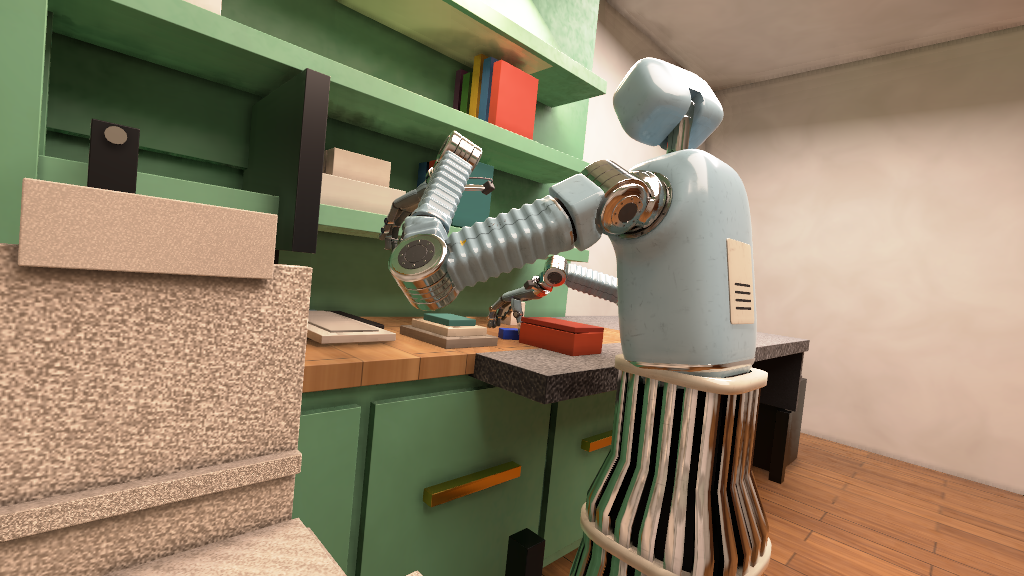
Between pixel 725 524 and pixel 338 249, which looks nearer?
pixel 725 524

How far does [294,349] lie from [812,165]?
3842 mm

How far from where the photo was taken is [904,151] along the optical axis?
298.2cm

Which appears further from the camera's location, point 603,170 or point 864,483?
point 864,483

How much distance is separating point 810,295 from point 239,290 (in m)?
3.740

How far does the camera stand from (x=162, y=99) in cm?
108.2

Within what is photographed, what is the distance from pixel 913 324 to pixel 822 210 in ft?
3.108

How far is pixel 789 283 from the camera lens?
342.7cm

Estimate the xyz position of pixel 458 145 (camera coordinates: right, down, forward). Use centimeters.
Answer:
(-10.0, -26.5, 83.8)

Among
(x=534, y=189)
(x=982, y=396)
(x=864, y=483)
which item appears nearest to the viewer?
(x=534, y=189)

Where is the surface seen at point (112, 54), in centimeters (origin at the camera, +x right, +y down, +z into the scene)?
(-90.0, -52.6, 101.5)

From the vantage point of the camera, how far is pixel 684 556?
68.9cm

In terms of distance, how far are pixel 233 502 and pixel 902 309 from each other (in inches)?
147.98

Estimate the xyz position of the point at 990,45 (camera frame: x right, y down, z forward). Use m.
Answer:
(2.891, -1.465, 2.720)

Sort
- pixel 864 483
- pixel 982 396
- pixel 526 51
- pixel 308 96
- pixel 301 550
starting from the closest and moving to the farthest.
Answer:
pixel 301 550
pixel 308 96
pixel 526 51
pixel 864 483
pixel 982 396

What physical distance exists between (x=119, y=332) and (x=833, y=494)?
2.937m

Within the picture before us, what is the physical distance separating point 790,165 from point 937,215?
95.3cm

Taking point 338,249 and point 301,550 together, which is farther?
point 338,249

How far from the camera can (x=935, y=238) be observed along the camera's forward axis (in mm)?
2856

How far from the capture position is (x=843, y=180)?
3.214 meters

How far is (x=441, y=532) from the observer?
105.8cm

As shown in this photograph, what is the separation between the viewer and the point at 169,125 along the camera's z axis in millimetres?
1096

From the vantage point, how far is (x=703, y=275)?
0.691 m
